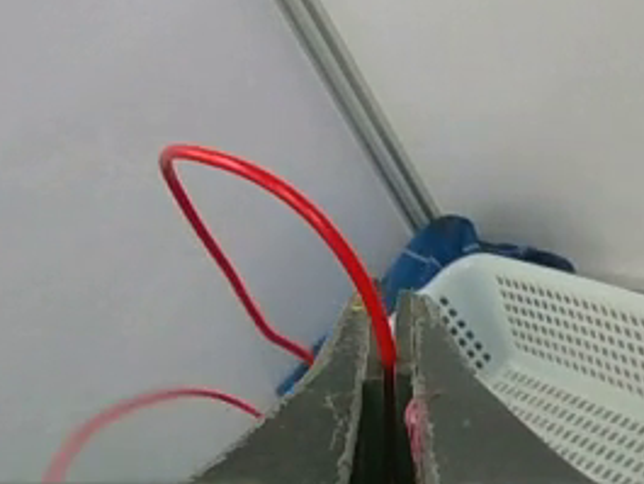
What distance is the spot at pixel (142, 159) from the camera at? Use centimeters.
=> 88.6
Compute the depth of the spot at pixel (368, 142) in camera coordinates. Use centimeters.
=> 103.0
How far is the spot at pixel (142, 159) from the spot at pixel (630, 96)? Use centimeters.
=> 43.9
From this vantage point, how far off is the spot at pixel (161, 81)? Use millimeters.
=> 891
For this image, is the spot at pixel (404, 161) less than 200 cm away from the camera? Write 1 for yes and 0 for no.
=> 1
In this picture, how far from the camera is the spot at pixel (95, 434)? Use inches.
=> 34.8
